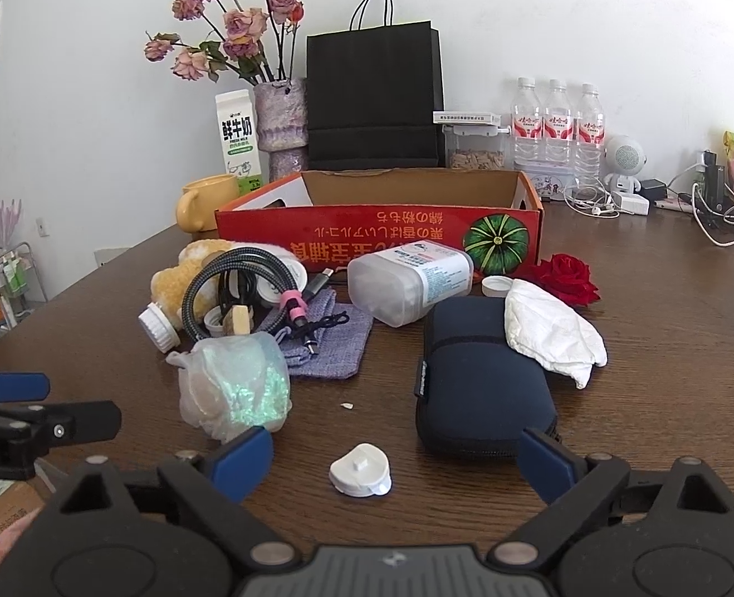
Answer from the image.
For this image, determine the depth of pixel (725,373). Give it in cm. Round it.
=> roughly 22 centimetres
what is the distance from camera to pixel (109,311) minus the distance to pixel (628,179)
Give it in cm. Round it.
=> roughly -27 centimetres
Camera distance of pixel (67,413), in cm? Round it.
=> roughly 14 centimetres
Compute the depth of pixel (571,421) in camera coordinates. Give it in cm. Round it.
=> roughly 21 centimetres
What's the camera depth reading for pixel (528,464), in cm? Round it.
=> roughly 11 centimetres
